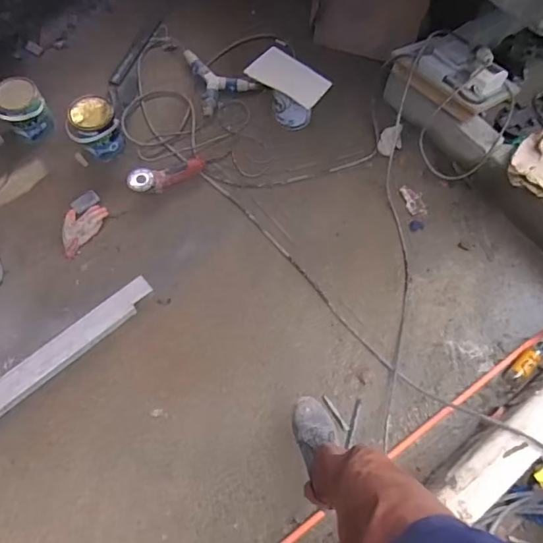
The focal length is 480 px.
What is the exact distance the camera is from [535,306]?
1.64 metres

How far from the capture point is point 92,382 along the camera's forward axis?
4.929ft

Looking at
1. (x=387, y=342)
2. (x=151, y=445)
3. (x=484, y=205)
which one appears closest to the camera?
(x=151, y=445)

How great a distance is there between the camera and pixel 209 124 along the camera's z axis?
1950 mm

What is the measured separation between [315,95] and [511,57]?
0.93 metres

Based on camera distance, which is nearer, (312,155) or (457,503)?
(457,503)

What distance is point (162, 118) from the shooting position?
1967 mm

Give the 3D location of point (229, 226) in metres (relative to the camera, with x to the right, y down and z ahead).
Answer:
(-0.155, -0.167, 1.767)

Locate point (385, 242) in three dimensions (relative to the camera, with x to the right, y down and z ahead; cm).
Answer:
(42.1, -10.8, 175.6)

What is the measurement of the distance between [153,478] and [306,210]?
1048 mm

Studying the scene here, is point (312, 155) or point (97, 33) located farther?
point (97, 33)

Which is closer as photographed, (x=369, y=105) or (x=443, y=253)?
(x=443, y=253)

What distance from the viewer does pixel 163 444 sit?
1.46 meters

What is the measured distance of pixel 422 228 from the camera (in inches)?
69.84

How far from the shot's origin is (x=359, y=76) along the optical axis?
1964mm

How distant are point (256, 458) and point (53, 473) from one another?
605 mm

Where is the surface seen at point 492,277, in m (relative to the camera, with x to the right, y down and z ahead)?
(0.779, 0.020, 1.681)

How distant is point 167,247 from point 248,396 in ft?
2.00

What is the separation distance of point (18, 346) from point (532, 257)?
1825 mm

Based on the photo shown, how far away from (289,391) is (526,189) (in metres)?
1.05

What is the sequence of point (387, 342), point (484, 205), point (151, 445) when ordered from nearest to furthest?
point (151, 445) < point (387, 342) < point (484, 205)

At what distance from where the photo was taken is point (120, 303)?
63.29 inches

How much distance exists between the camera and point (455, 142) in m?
1.75
